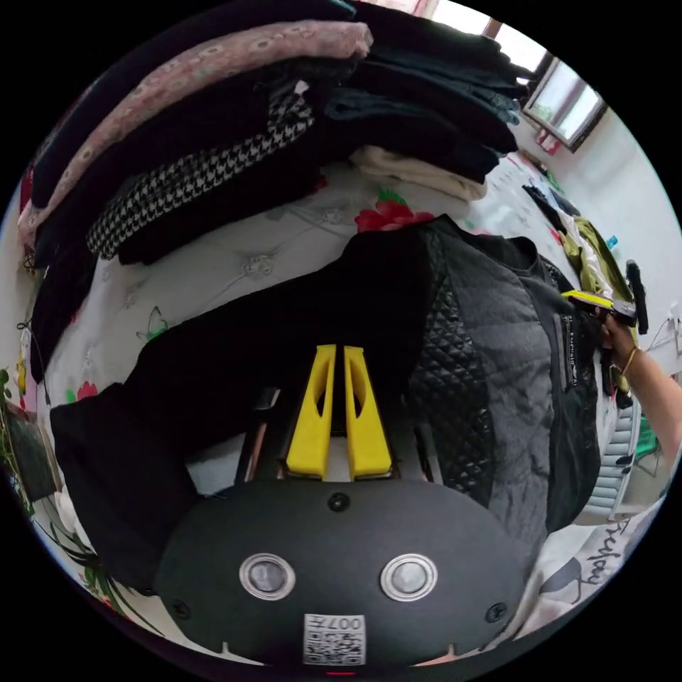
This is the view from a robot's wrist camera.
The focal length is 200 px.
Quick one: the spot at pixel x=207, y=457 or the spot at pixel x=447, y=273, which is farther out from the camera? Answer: The spot at pixel x=447, y=273.
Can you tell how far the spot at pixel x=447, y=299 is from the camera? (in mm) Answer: 222 millimetres.
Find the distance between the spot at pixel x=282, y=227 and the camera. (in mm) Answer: 241 millimetres.
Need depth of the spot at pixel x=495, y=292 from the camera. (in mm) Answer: 234 millimetres.
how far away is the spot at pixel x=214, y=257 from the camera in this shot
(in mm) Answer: 219 millimetres.
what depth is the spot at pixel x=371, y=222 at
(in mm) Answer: 259 millimetres.
